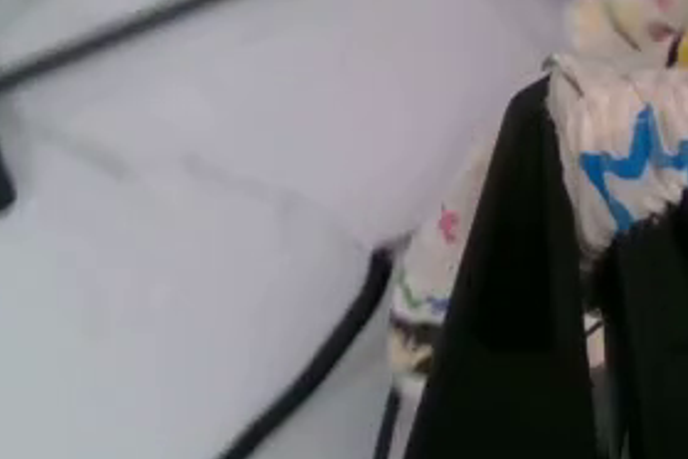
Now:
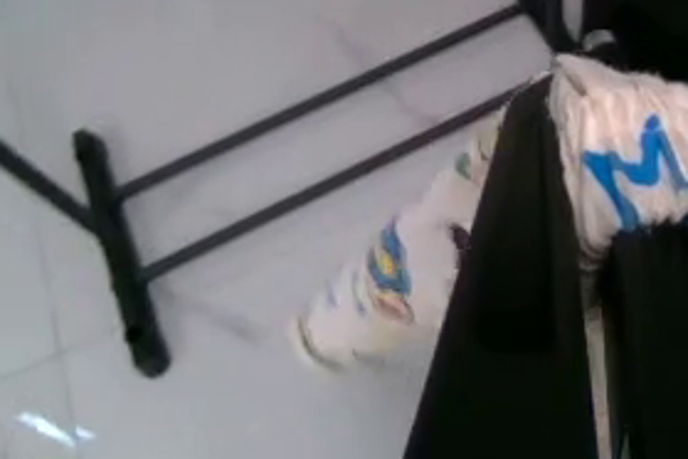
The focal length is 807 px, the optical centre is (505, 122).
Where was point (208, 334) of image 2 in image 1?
[64, 167]
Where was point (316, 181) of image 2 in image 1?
out of view
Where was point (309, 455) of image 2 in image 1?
[192, 312]
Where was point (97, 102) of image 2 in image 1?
out of view
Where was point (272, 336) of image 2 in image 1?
[148, 171]
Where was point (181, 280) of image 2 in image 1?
[30, 100]
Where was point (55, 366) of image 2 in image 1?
out of view
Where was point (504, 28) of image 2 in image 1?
out of view
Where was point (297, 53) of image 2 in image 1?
out of view
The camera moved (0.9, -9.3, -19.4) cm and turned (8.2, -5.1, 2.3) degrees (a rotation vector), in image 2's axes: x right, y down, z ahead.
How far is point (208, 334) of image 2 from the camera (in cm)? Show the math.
Same point in image 1: (64, 167)
Lens distortion: small
Without the rotation = (64, 167) rotated by (-8.2, 5.1, -2.3) degrees = (150, 296)
Parallax in x = 150 - 208 = -58 px
Pixels from centre = 150 - 505 = -355 px
Depth = (focal length · move right - pixels from centre · move ahead) / parallax = (807 · 0.9 - (-355) · (-19.4)) / (-58) = (726.3 - 6887) / (-58) = -6160.7 / (-58) = 106.2 cm
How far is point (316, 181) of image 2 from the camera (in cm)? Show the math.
Same point in image 1: out of view, so can't triangulate
Estimated depth ≈ 117.8 cm
